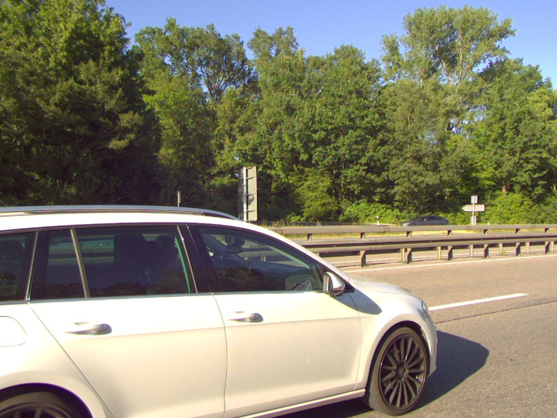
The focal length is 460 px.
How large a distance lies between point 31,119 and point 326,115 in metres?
33.5

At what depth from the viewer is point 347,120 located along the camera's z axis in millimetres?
49260

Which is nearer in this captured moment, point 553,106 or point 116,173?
point 116,173

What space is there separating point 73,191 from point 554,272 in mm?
20484

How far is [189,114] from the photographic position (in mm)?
64563

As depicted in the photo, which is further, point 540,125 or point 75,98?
point 540,125

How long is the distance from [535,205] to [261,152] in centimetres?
3292

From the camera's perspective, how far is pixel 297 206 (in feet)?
171

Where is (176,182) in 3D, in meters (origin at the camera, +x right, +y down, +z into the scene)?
(-6.17, -1.52, 26.86)

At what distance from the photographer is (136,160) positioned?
29.0 metres

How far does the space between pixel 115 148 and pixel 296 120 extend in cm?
2764

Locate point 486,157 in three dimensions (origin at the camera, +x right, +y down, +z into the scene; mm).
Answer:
(24003, -5813, 57089)

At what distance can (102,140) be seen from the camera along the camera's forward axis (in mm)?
21742

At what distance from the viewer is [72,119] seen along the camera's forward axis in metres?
21.9

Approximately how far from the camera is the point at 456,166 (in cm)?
5120

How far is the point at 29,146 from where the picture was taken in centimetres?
2572

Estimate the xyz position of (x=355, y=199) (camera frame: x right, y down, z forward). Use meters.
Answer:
(9.75, -1.15, 61.03)

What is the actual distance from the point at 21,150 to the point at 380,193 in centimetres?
3985

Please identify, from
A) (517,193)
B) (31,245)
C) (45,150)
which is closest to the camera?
(31,245)

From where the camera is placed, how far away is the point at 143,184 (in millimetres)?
26221

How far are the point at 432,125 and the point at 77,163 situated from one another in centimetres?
3821

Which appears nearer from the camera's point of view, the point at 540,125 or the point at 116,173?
the point at 116,173

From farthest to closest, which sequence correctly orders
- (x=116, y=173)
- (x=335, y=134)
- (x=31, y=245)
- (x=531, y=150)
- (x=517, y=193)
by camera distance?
1. (x=517, y=193)
2. (x=531, y=150)
3. (x=335, y=134)
4. (x=116, y=173)
5. (x=31, y=245)
